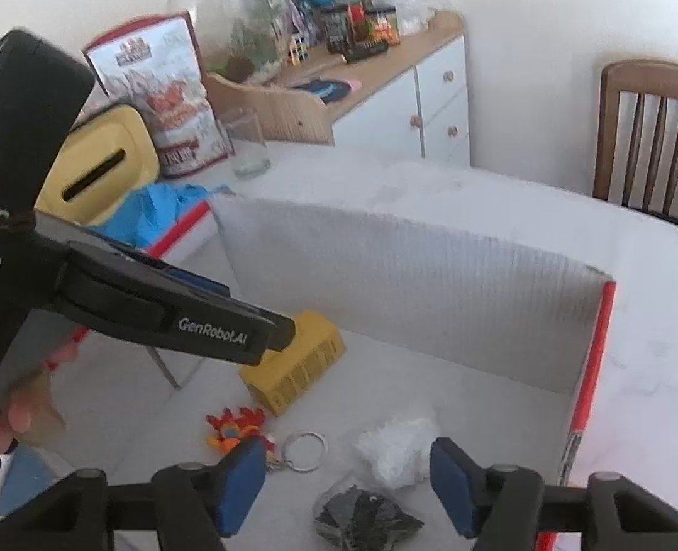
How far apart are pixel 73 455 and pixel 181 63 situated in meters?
0.480

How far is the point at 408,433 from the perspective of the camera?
26.3 cm

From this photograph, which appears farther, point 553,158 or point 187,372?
point 553,158

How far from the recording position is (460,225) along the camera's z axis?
0.436m

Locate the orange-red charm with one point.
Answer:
[235,428]

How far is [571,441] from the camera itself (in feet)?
0.519

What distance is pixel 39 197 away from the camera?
0.460 meters

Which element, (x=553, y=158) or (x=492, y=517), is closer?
(x=492, y=517)

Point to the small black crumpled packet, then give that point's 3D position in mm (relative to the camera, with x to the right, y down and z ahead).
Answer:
(364, 528), at (13, 132, 221)

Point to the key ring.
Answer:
[304, 450]

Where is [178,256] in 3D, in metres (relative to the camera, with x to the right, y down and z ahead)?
(-0.114, -0.016, 0.322)

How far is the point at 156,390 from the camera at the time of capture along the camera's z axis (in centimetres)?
32.6

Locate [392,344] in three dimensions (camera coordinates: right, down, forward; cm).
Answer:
(4.0, 5.0, 34.1)

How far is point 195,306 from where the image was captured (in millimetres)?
146

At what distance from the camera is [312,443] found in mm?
292

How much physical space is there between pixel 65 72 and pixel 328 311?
270 millimetres

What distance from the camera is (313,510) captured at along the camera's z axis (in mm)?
256

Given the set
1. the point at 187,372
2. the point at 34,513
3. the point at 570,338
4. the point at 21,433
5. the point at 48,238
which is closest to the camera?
the point at 34,513

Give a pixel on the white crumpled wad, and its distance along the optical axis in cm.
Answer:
[399, 450], 25.8 cm

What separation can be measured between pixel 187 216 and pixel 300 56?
0.693m

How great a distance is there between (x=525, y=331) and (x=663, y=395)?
12.5 cm
